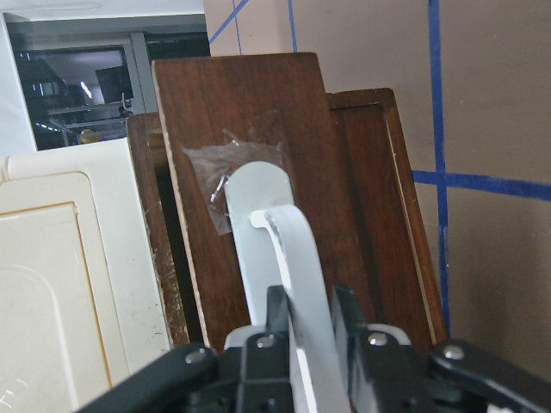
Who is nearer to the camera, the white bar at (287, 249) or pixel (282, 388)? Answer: pixel (282, 388)
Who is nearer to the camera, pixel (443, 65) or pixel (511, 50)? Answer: pixel (511, 50)
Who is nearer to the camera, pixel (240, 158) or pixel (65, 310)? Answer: pixel (240, 158)
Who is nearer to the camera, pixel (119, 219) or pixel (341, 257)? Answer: pixel (341, 257)
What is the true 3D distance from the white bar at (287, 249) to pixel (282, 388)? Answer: approx 6.8 cm
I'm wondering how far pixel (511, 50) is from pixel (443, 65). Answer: I'd say 5.3 cm.
